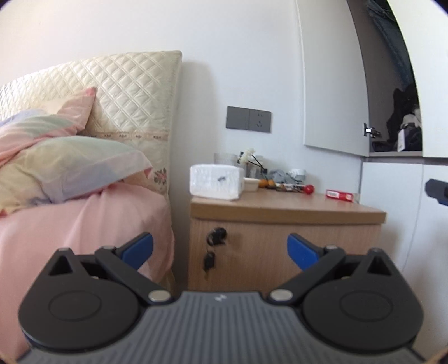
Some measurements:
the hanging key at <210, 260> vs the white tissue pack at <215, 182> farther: the white tissue pack
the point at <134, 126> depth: 57.4 cm
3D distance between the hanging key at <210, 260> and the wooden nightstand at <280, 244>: 11.9 cm
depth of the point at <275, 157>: 76.0 cm
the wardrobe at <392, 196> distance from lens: 58.2 cm
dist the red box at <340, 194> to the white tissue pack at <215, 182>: 34.1 cm
